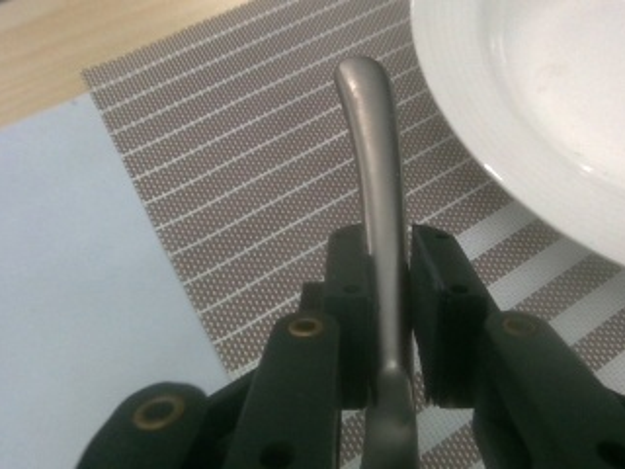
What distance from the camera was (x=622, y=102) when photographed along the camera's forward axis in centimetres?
17.2

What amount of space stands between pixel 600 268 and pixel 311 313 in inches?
5.38

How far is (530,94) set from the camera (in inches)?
6.79

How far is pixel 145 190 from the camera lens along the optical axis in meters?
0.176

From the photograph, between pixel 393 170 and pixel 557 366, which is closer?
pixel 557 366

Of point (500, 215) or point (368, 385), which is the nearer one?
point (368, 385)

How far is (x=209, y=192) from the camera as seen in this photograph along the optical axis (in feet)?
0.572

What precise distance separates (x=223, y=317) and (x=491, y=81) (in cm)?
13.2

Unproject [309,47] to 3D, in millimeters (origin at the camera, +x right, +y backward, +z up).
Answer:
(-1, -196, 87)

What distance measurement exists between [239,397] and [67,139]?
0.163 meters

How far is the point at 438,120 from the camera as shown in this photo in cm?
18.1

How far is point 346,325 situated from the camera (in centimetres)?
7.6

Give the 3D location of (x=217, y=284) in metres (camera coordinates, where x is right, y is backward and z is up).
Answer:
(-0.035, -0.161, -0.019)

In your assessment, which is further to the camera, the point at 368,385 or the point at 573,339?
the point at 573,339

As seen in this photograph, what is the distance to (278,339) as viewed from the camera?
0.224 feet

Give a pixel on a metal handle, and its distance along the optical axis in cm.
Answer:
[375,196], 9.9 cm

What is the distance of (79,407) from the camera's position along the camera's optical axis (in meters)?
0.148

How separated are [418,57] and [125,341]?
14.5cm
